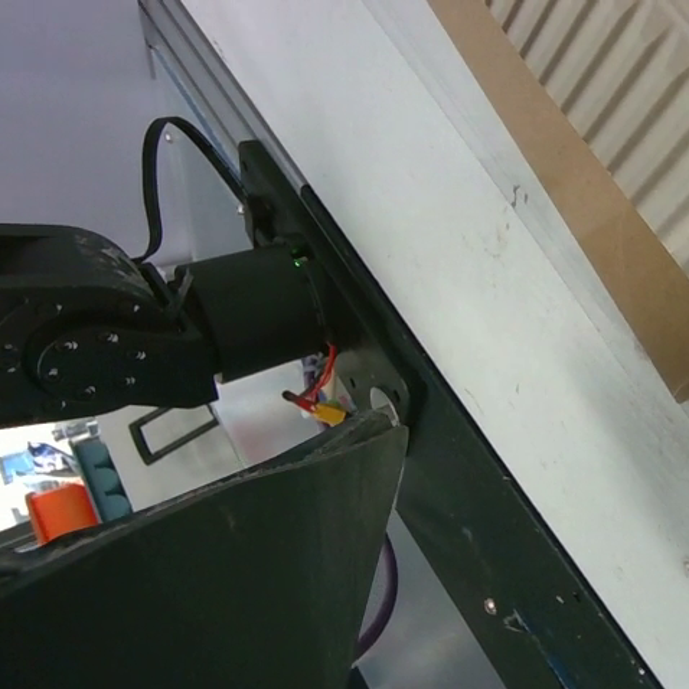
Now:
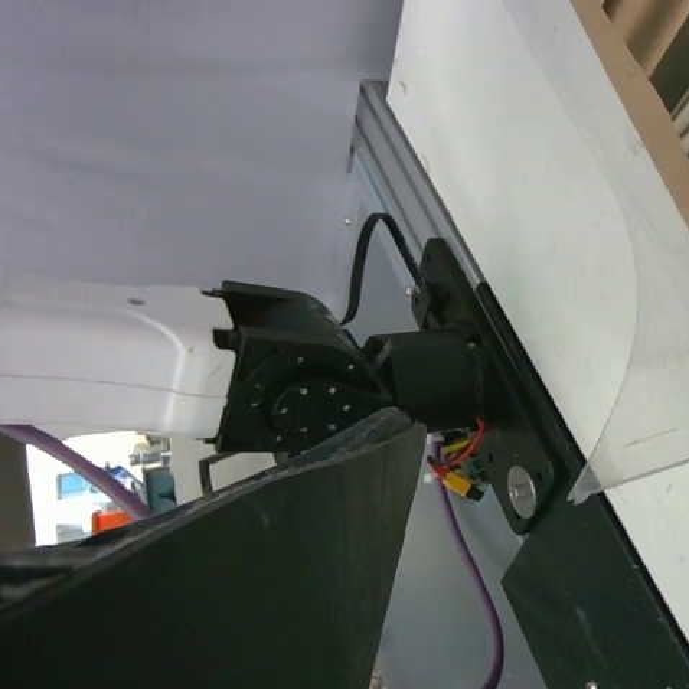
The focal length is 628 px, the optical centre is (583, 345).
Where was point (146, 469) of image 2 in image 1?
[73, 442]
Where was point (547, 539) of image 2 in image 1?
[423, 461]
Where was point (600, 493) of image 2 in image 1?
[458, 404]
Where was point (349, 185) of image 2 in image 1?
[158, 92]
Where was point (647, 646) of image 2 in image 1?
[531, 558]
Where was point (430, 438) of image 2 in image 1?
[289, 371]
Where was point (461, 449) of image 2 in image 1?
[317, 378]
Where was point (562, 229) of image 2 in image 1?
[361, 103]
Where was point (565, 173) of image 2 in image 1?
[347, 29]
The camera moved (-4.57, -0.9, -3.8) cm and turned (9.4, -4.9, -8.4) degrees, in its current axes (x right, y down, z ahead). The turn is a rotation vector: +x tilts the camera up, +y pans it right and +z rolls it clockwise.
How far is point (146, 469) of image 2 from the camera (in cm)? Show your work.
Match in image 1: (73, 442)
Lens distortion: too large to triangulate
Depth by eye ~ 223.0 cm
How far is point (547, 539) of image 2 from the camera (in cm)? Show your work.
Match in image 1: (423, 461)
Lens distortion: small
Without the rotation = (423, 461) rotated by (-9.4, 4.9, 8.4) degrees = (451, 546)
Disparity in x = 451 - 547 = -96 px
Pixels from centre = 451 - 583 = -132 px
Depth = (focal length * move right - pixels from centre * move ahead) / disparity = (628 * (-4.57) - (-132) * (-3.8)) / (-96) = (-2869.96 - 501.6) / (-96) = -3371.56 / (-96) = 35.1 cm
